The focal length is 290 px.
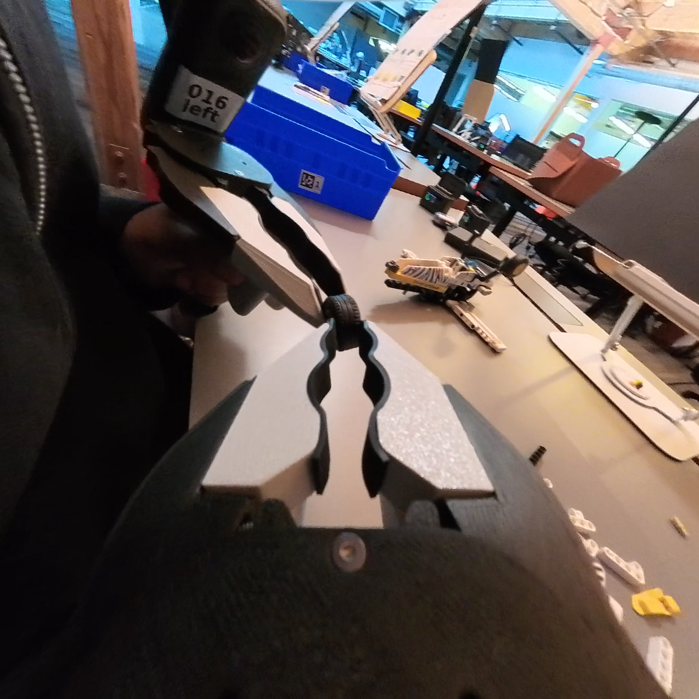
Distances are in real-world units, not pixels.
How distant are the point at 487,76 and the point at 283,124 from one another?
277.1 cm

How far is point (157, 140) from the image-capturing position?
164 mm

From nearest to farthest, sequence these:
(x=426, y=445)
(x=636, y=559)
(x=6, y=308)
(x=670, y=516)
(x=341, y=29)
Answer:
(x=426, y=445) < (x=6, y=308) < (x=636, y=559) < (x=670, y=516) < (x=341, y=29)

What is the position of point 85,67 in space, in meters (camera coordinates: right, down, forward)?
(-1.147, -1.224, 1.273)

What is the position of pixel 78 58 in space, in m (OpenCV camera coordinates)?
(-2.619, -2.809, 2.834)

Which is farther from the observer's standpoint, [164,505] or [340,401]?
[340,401]

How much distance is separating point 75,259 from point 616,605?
0.42m

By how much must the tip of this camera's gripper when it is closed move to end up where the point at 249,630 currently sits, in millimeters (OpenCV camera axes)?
(-14, 54, -111)

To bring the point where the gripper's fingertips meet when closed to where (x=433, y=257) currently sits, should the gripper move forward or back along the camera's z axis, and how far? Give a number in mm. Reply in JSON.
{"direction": "forward", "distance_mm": 405}

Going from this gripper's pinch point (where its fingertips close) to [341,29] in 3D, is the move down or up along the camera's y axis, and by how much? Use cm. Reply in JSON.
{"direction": "up", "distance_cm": 520.3}

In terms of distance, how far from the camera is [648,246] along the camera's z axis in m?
0.39

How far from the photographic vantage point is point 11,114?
98mm

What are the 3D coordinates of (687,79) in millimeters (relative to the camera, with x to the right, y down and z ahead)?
(5266, -4199, 4568)

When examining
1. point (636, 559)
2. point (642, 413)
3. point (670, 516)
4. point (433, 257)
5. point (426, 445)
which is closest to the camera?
point (426, 445)

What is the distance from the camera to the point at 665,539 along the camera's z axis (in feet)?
0.88

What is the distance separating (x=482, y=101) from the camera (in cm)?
231.9

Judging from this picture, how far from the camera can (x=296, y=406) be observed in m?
0.08

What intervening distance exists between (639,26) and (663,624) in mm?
8555

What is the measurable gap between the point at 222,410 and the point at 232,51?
198 mm

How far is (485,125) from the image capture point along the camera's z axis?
8.518 feet

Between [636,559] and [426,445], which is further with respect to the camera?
[636,559]

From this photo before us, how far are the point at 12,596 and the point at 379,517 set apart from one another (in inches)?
6.68

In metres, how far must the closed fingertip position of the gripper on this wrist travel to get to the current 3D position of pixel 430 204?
0.75

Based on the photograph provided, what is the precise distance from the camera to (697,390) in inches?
99.15

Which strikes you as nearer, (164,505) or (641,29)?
(164,505)

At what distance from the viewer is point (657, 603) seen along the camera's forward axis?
21.3 cm

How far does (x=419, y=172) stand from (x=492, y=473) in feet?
3.69
